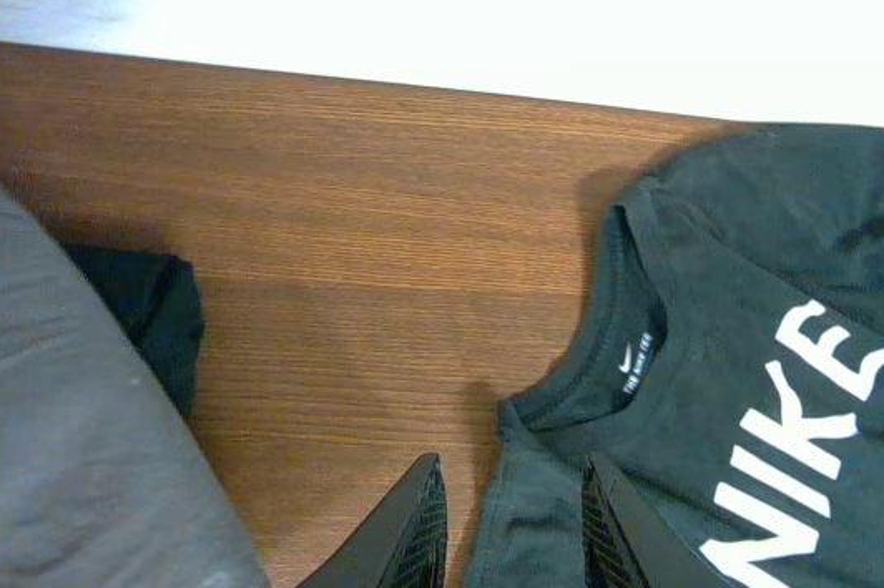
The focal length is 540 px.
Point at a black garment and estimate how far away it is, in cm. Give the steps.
Pixel: (142, 281)
Endpoints: (125, 332), (194, 283)
Apparent size = √((194 − 125)² + (332 − 283)²) = 85 px
True size ≈ 4.6 cm
Depth = focal length × true size / apparent size = 540 × 4.6 / 85 = 29.2 cm
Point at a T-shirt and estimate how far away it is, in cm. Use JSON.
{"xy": [803, 372], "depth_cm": 39.9}
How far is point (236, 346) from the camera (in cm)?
34.0
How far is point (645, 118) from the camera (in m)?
0.417
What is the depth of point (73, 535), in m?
0.236
